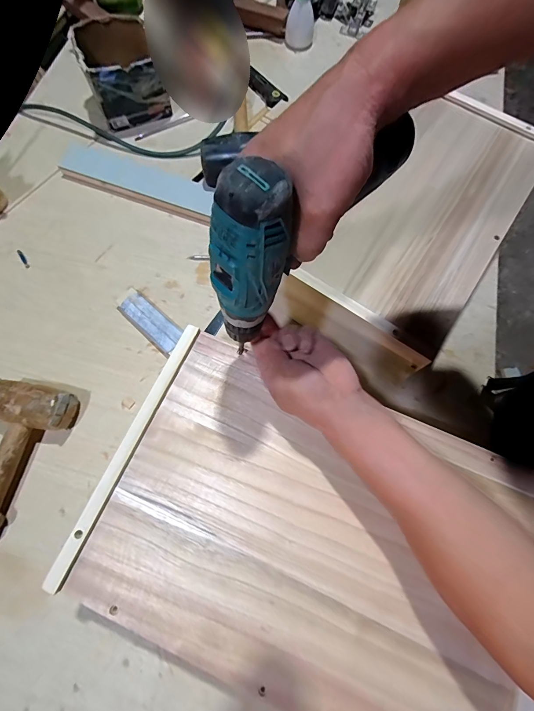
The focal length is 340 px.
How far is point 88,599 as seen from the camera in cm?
33.4

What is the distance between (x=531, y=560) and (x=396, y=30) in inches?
15.01

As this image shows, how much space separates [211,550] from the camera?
0.348 metres

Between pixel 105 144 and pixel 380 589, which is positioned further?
pixel 105 144

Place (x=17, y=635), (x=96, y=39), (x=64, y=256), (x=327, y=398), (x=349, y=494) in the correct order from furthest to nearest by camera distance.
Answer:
1. (x=96, y=39)
2. (x=64, y=256)
3. (x=17, y=635)
4. (x=349, y=494)
5. (x=327, y=398)

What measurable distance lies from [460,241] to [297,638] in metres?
0.539

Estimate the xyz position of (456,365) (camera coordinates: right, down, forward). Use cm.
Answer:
(30.8, 1.6, 54.4)

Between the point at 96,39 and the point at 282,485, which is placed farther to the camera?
the point at 96,39

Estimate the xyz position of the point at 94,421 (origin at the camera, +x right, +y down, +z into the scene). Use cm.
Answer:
(-25.9, 10.0, 50.3)

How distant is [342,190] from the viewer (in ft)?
0.686

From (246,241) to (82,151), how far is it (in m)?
0.699

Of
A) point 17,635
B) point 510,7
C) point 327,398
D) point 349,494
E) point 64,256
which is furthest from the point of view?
point 64,256

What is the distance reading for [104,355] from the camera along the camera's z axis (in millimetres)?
542

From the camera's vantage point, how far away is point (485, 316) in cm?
57.6

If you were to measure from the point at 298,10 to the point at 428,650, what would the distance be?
1.176 m

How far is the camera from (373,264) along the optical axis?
0.471m

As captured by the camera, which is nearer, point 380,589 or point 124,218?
point 380,589

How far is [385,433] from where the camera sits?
31.5 centimetres

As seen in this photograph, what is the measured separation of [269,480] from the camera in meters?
0.371

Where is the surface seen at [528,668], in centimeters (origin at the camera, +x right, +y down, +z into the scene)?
(18.9, 22.7, 24.1)

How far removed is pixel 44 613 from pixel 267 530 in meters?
0.326

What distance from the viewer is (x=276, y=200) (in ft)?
0.622

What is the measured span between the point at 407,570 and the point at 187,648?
232mm
